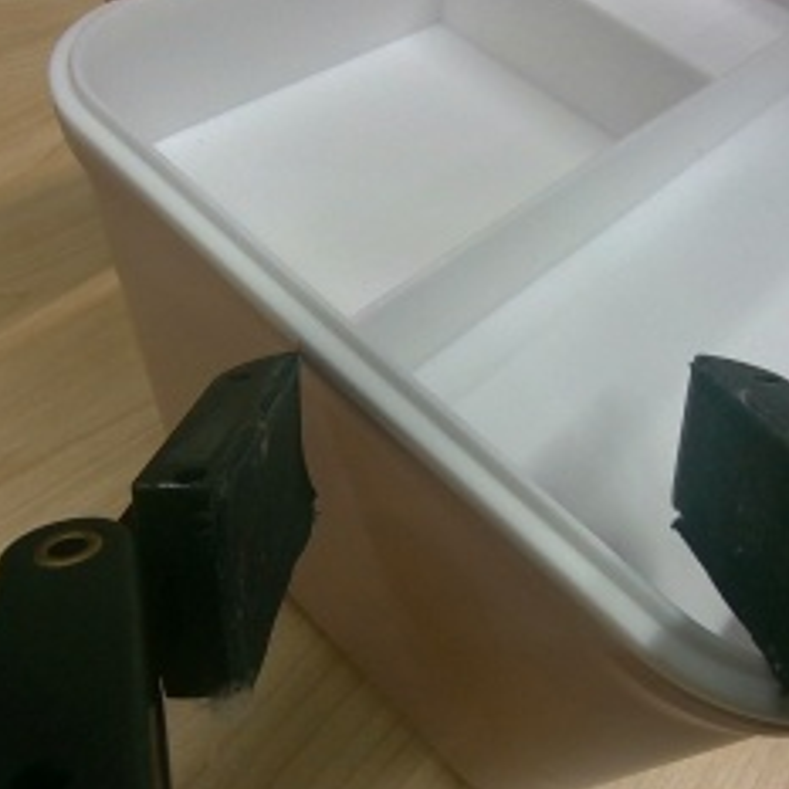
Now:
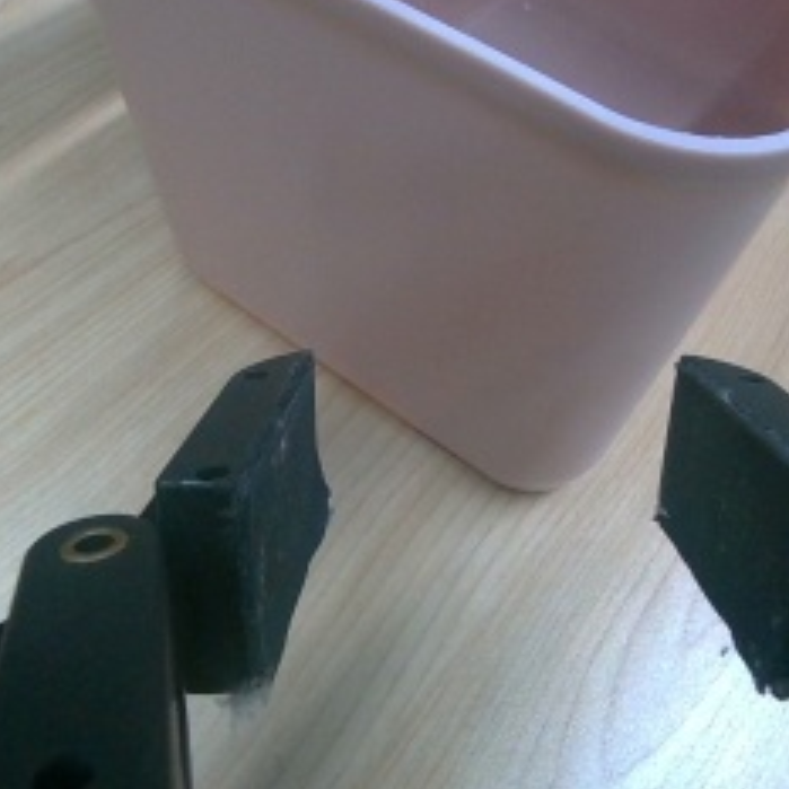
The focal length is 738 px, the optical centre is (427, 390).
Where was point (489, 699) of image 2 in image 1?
out of view
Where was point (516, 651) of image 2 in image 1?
out of view
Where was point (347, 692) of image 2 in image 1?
out of view
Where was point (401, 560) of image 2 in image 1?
out of view
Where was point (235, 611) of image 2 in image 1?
on the gripper
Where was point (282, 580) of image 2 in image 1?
on the gripper
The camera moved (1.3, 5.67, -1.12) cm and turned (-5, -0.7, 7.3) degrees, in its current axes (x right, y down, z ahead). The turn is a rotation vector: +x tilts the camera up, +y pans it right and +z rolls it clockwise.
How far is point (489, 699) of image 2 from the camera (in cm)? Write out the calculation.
In image 1: out of view, so can't triangulate
Estimated depth ≈ 17.8 cm
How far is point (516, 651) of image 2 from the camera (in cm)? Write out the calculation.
In image 1: out of view, so can't triangulate
Estimated depth ≈ 18.4 cm
